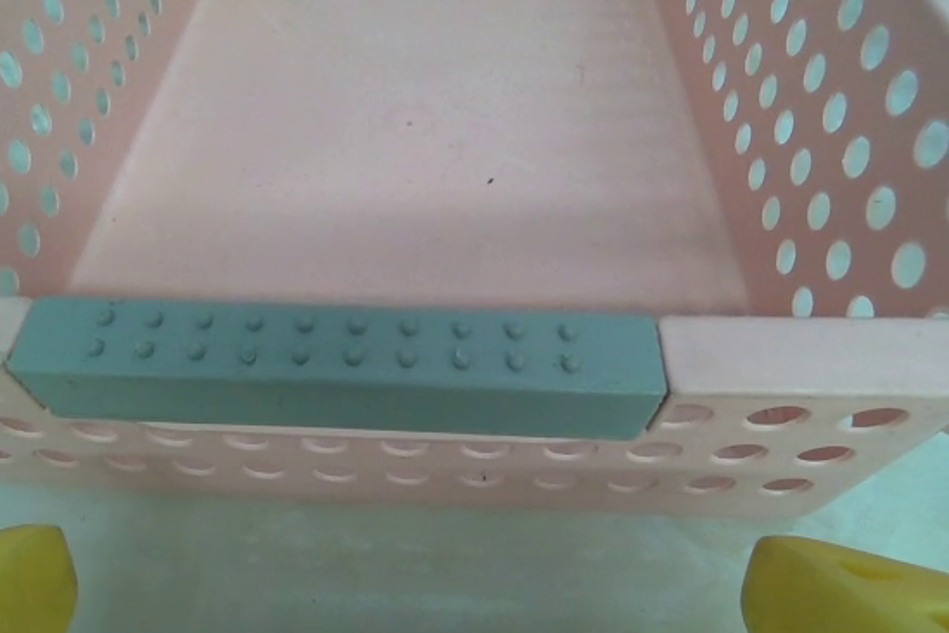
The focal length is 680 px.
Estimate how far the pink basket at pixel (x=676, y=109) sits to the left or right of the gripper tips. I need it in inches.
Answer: right: 3.6 in
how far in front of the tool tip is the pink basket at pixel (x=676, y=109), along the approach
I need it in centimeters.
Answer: around 17.2 cm
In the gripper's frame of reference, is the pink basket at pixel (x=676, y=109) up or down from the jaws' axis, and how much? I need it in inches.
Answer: up: 1.4 in
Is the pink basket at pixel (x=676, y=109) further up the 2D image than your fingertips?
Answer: yes
